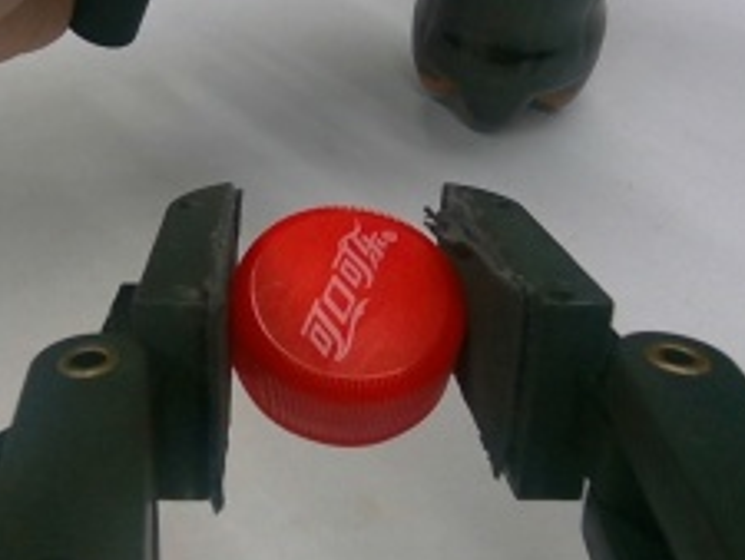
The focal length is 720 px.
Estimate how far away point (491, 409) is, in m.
0.082
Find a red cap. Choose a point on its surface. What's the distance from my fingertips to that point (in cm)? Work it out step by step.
Where the fingertips would meet: pixel (330, 243), depth ≈ 11.2 cm
Red cap: pixel (346, 319), depth ≈ 8.4 cm
Ahead = object depth − fingertip depth = 8.4 − 11.2 = -2.8 cm
Right of the fingertips ≈ 0.0 cm
Down from the fingertips ≈ 0.7 cm
Total distance = √(ahead² + right² + down²) = √((-2.8)² + 0.0² + 0.7²) = 2.9 cm
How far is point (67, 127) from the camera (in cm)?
28.9
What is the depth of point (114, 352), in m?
0.070
